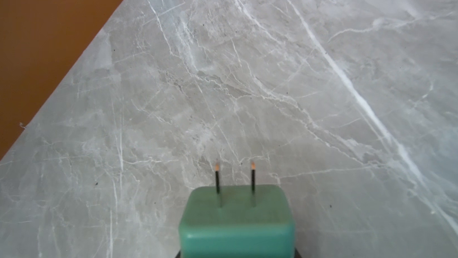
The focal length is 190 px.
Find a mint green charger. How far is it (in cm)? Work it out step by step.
Pixel: (236, 225)
Edges: (181, 248), (294, 248)
Size in pixels = 294 - 181 = 113 px
True size ≈ 3.9 cm
Distance from the camera = focal length · true size / size in pixels = 190 · 3.9 / 113 = 6.6 cm
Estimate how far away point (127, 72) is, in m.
0.223
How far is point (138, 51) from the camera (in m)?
0.234
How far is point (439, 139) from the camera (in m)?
0.110
